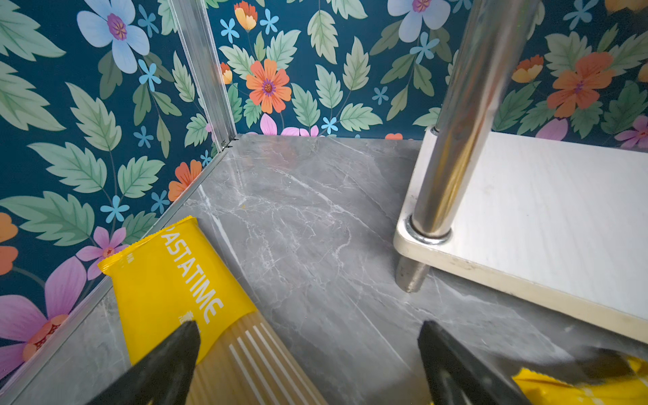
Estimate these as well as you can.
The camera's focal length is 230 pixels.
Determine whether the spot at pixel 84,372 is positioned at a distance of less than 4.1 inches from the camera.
No

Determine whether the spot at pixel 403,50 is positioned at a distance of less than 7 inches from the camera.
No

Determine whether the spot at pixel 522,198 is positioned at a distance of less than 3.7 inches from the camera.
No

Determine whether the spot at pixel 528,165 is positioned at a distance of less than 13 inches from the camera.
Yes

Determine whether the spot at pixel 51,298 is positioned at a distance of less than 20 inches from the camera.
Yes

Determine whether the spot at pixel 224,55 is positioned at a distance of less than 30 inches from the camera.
Yes

